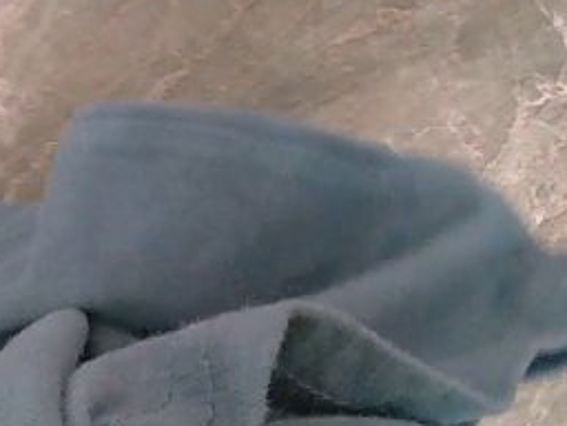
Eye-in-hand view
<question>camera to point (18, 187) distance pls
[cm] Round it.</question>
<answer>approx. 30 centimetres</answer>
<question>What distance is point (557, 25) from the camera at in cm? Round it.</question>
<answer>approx. 29 centimetres</answer>
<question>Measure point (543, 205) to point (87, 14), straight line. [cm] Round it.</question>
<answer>approx. 17 centimetres</answer>
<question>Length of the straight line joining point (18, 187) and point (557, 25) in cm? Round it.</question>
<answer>approx. 18 centimetres</answer>
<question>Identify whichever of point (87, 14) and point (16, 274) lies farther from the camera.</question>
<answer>point (87, 14)</answer>
